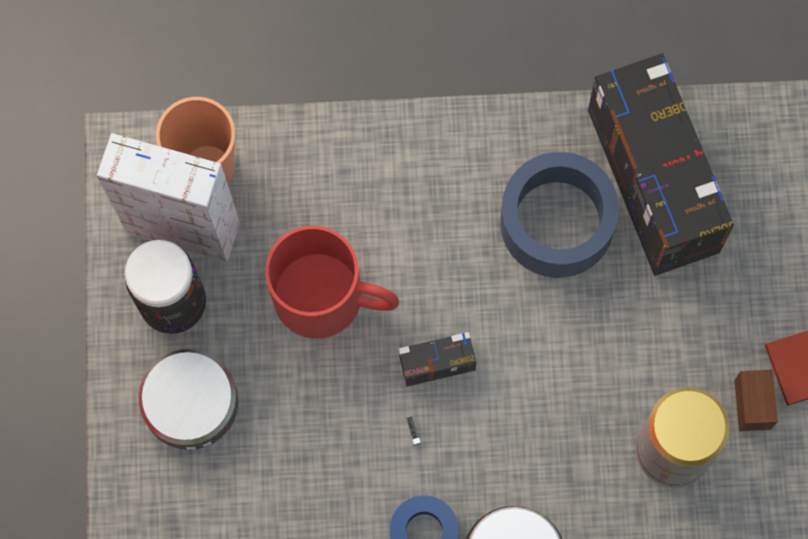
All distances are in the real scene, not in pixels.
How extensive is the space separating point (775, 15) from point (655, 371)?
0.97 m

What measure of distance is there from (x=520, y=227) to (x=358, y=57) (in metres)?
0.89

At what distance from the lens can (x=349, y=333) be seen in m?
1.86

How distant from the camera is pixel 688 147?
5.924 ft

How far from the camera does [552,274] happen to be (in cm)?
186.5

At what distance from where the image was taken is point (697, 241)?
1.80m

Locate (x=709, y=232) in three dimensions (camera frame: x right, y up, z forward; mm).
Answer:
(261, 31, 1786)

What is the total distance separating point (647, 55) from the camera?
8.787 feet

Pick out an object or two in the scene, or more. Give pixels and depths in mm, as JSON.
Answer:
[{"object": "can", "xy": [188, 399], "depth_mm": 1814}, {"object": "box", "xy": [438, 359], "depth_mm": 1820}]

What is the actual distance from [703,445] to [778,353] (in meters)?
0.17

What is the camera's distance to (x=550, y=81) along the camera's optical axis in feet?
8.76

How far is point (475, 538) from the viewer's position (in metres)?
1.72

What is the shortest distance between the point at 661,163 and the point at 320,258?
0.32 m

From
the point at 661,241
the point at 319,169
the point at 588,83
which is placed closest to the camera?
the point at 661,241

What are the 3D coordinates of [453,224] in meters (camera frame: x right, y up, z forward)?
(0.044, 0.041, 1.888)

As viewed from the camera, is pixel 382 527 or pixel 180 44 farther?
pixel 180 44

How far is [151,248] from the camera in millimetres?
1771
